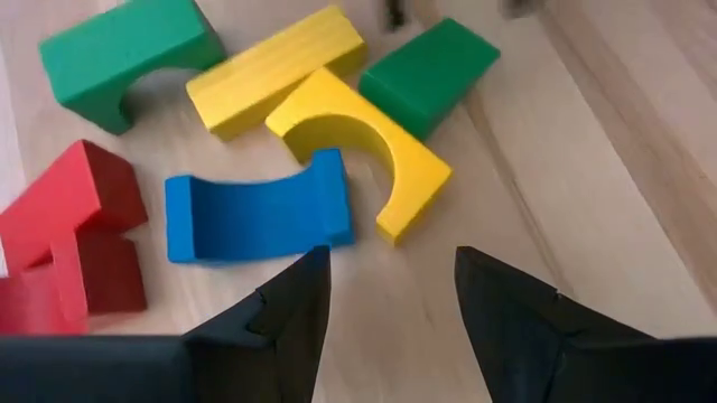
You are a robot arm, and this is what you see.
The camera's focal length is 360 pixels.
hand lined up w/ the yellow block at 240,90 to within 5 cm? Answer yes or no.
No.

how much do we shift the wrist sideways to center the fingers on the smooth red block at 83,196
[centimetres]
Left: 10.9 cm.

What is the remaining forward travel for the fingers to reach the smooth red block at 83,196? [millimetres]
24 mm.

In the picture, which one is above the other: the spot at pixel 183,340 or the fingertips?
The fingertips.

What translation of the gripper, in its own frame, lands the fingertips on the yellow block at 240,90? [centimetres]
Left: 5.9 cm, up: 4.9 cm and forward: 5.4 cm.

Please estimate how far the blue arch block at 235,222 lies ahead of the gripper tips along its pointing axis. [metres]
0.024 m.

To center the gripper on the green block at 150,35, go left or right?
Left.

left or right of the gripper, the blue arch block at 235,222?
Left.

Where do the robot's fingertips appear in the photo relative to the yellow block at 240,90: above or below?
Below.

